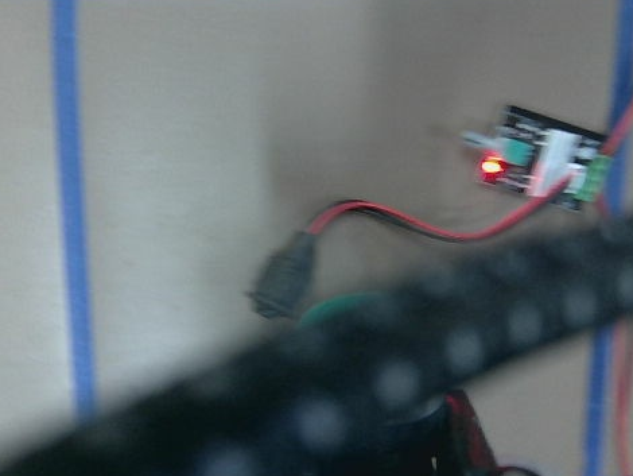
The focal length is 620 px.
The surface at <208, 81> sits 26.5 centimeters from the camera.
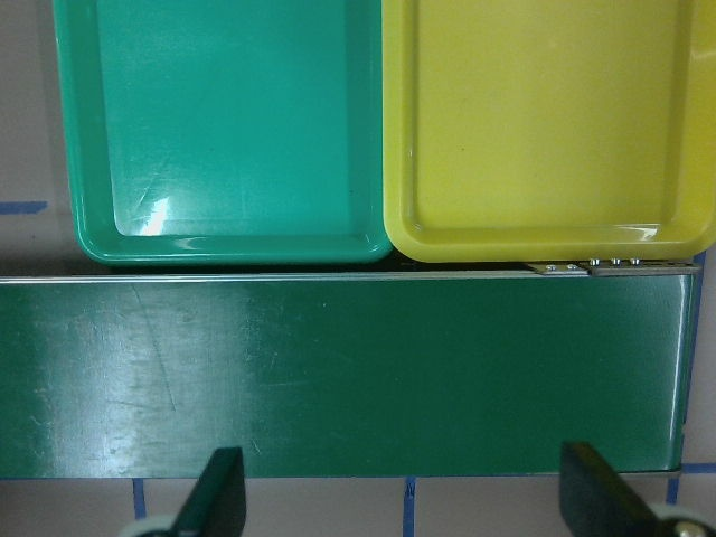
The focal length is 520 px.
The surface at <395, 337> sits 37.0 centimeters from the camera.
